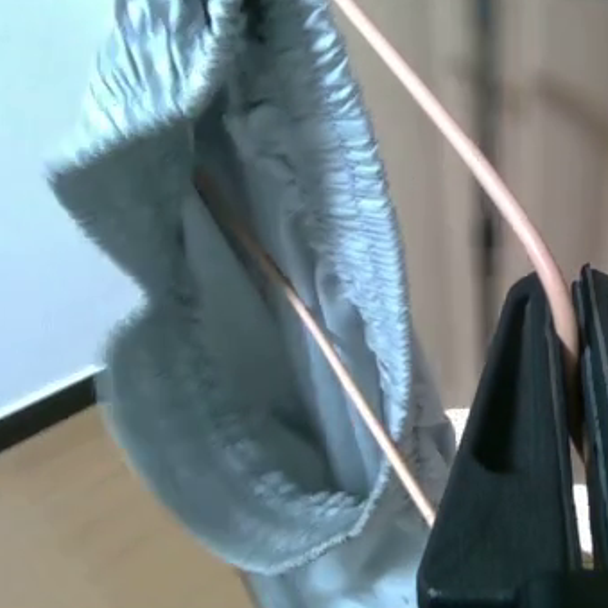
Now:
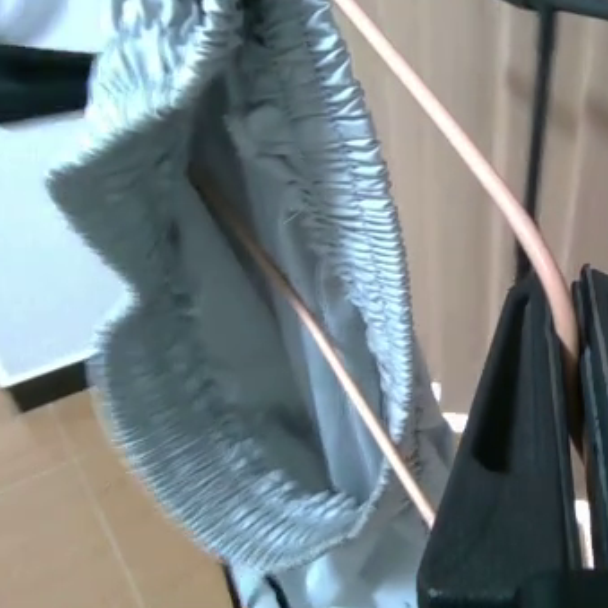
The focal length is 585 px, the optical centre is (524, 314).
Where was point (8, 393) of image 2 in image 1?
out of view
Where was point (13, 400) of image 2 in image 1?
out of view
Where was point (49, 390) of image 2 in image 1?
[3, 436]
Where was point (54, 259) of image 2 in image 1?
out of view
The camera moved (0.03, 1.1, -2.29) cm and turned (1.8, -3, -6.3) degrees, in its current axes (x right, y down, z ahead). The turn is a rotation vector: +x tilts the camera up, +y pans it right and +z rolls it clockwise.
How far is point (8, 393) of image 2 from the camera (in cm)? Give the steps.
In image 1: out of view, so can't triangulate
Depth by eye: about 164.4 cm
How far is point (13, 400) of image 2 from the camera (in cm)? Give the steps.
In image 1: out of view, so can't triangulate
Depth by eye: about 163.1 cm
